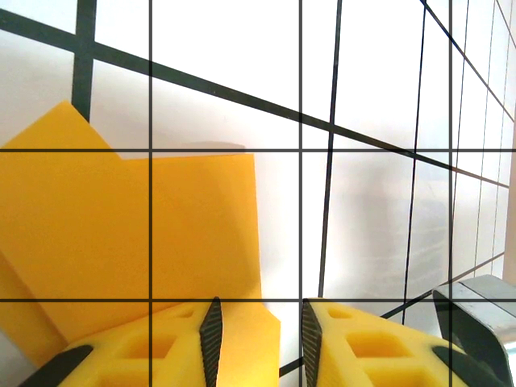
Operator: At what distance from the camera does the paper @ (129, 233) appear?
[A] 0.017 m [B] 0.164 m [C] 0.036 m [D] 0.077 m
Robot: [D] 0.077 m
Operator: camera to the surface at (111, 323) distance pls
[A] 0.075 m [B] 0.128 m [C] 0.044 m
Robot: [A] 0.075 m
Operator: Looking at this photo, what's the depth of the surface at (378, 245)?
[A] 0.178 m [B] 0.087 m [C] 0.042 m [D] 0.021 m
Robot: [A] 0.178 m
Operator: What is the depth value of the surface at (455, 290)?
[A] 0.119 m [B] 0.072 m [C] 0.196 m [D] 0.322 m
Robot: [A] 0.119 m
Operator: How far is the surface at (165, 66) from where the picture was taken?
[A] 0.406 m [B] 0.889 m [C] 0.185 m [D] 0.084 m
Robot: [D] 0.084 m
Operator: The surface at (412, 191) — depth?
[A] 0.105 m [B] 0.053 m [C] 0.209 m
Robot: [C] 0.209 m
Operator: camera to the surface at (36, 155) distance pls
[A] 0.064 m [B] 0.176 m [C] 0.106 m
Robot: [A] 0.064 m
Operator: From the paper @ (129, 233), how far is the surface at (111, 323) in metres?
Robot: 0.022 m
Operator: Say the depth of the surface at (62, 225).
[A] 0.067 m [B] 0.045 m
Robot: [A] 0.067 m
